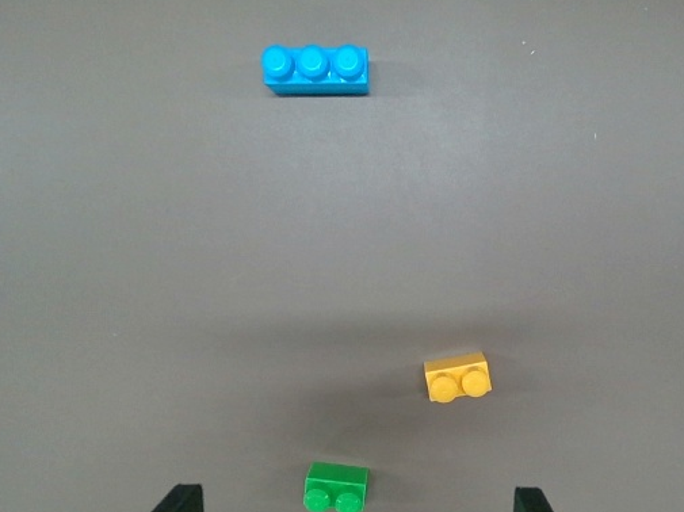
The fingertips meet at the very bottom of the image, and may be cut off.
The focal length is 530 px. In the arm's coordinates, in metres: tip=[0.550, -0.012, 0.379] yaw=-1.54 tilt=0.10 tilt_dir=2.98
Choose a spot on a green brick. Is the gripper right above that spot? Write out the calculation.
Green brick: at (337, 488)
Spot straight below the gripper: (391, 291)
Error right in the image ≈ -0.057 m
Error up in the image ≈ -0.196 m
Image right, in the arm's axes = (cos(yaw), sin(yaw)) = (cos(-1.54), sin(-1.54)) = (0.031, -1.000)
Image up, in the arm's axes = (-sin(yaw), cos(yaw)) = (1.000, 0.031)
Move = error right * image right + error up * image up = -0.057 * (0.031, -1.000) + (-0.196) * (1.000, 0.031) = (-0.198, 0.051) m
Target = tip + move = (0.550, -0.012) + (-0.198, 0.051) = (0.352, 0.039) m
Length of the move = sqrt((-0.198)^2 + 0.051^2) = 0.204 m
Lined up (within 0.02 m)? 0.204 >= 0.02, so no
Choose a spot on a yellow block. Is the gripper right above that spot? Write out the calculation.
Yellow block: at (457, 378)
Spot straight below the gripper: (391, 291)
Error right in the image ≈ 0.064 m
Error up in the image ≈ -0.078 m
Image right, in the arm's axes = (cos(yaw), sin(yaw)) = (cos(-1.54), sin(-1.54)) = (0.031, -1.000)
Image up, in the arm's axes = (-sin(yaw), cos(yaw)) = (1.000, 0.031)
Move = error right * image right + error up * image up = 0.064 * (0.031, -1.000) + (-0.078) * (1.000, 0.031) = (-0.076, -0.066) m
Target = tip + move = (0.550, -0.012) + (-0.076, -0.066) = (0.474, -0.078) m
Length of the move = sqrt((-0.076)^2 + (-0.066)^2) = 0.101 m
Lined up (within 0.02 m)? 0.101 >= 0.02, so no
